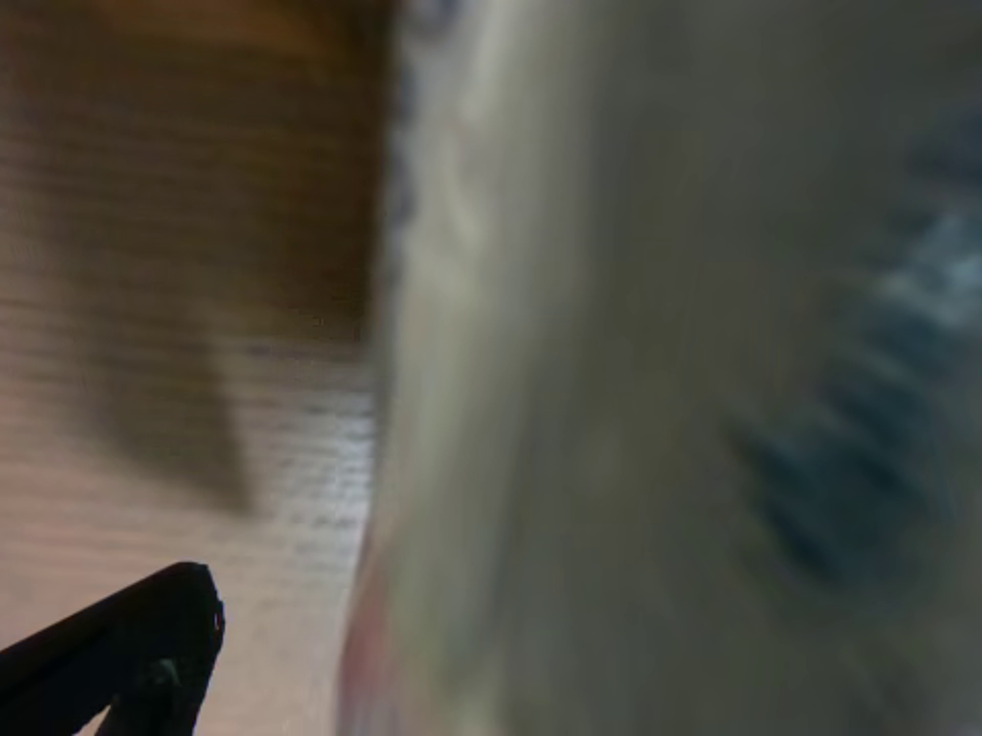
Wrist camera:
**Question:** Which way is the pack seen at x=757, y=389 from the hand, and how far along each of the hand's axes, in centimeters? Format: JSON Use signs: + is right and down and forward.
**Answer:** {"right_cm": 3.4, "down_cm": -2.6, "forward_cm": 1.7}

